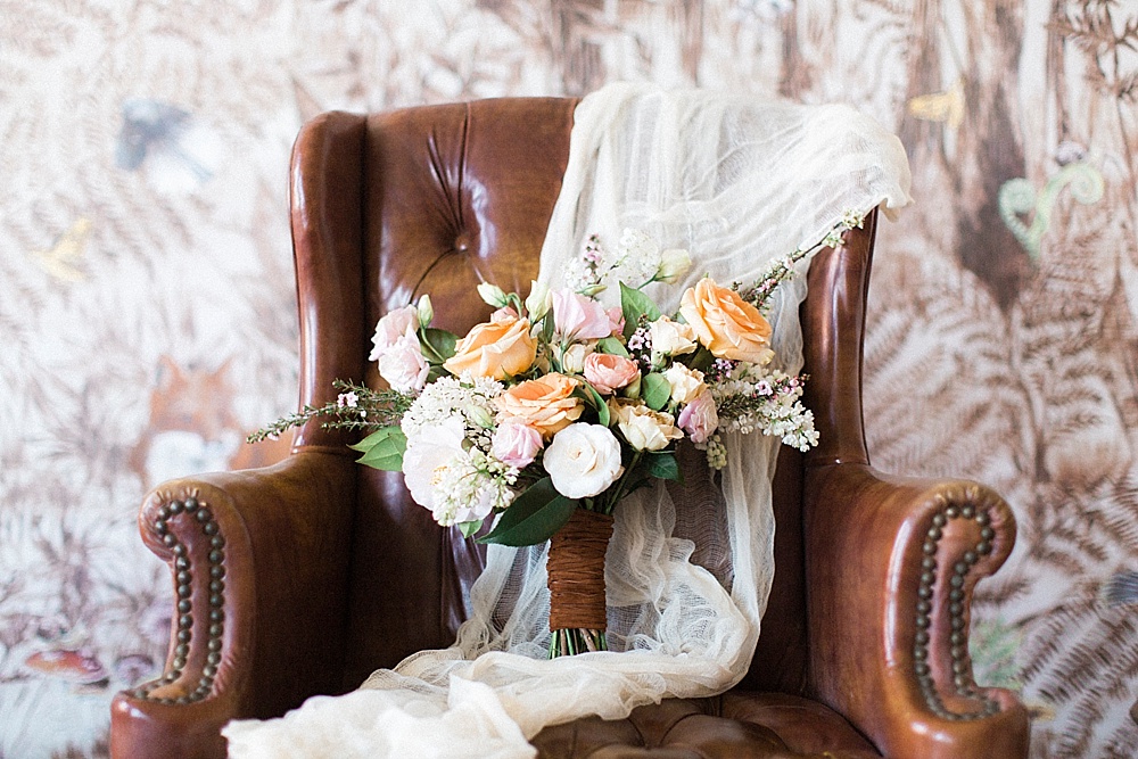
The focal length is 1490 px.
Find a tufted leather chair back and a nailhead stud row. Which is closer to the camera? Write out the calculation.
Tufted leather chair back: pixel (455, 244), depth ≈ 143.7 cm
Nailhead stud row: pixel (954, 613), depth ≈ 105.9 cm
Comparison: 105.9 < 143.7
Closer to the camera: nailhead stud row
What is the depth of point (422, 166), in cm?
142.4
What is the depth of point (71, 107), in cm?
158.1
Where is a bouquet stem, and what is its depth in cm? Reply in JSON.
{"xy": [578, 584], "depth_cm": 118.4}
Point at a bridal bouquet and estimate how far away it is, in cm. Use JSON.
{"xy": [569, 406], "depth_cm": 110.7}
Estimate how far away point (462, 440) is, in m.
1.12
